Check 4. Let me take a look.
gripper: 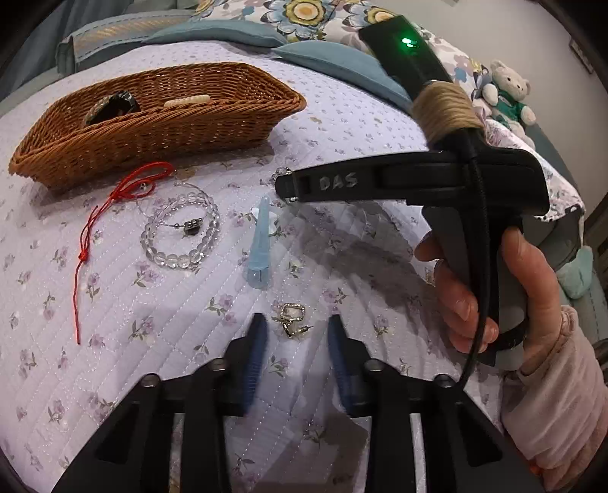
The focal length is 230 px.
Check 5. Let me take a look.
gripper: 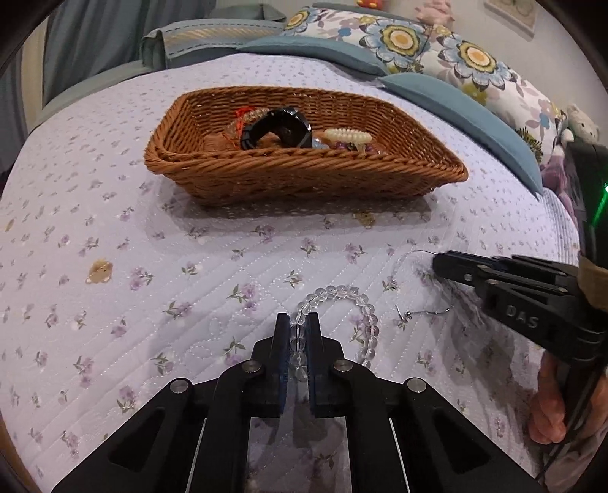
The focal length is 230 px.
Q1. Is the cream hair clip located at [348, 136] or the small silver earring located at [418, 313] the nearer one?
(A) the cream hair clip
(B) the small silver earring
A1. B

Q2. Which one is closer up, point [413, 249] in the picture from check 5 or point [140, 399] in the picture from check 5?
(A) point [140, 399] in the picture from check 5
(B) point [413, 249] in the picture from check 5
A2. A

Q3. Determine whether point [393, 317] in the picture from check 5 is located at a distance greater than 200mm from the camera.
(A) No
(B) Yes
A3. A

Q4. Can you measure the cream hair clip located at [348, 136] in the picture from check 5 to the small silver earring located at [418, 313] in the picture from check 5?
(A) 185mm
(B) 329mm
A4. A

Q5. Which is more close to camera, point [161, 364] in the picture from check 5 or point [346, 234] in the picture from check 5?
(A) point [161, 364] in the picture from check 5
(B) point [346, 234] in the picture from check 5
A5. A

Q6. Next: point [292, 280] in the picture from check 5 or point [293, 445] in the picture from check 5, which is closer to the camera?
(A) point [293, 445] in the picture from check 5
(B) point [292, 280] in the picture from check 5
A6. A

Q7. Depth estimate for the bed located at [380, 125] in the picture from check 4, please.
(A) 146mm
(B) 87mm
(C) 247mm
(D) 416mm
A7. D

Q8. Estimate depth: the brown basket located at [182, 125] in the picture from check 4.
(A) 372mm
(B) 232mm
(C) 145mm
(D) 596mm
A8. C

